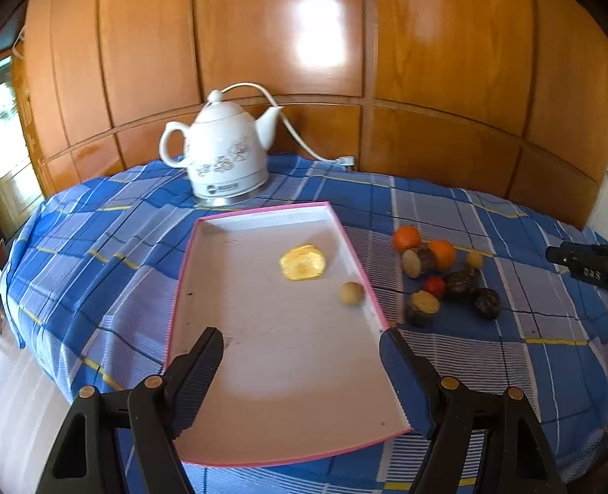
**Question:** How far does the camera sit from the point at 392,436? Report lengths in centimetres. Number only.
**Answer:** 12.9

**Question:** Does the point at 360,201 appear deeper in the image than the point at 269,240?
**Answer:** Yes.

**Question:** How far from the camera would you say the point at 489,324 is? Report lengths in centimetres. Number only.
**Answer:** 22.7

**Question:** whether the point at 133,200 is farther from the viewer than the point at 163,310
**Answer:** Yes.

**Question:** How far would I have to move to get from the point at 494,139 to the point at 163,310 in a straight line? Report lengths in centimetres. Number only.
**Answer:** 69.4

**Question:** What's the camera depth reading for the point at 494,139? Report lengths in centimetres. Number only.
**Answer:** 40.9

